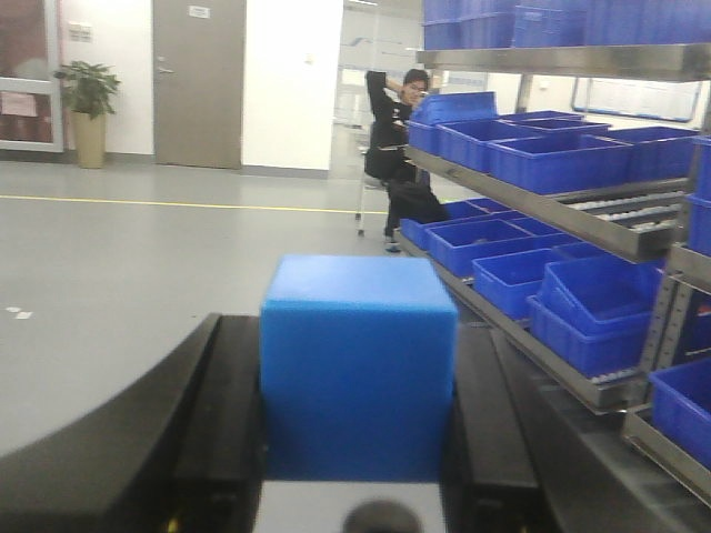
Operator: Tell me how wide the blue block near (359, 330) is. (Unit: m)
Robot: 0.032 m.
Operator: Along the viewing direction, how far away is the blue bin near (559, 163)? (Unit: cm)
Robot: 208.6 cm.
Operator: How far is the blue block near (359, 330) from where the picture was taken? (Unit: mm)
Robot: 89 mm.
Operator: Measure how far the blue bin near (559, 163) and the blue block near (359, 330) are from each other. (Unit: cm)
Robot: 217.0 cm.
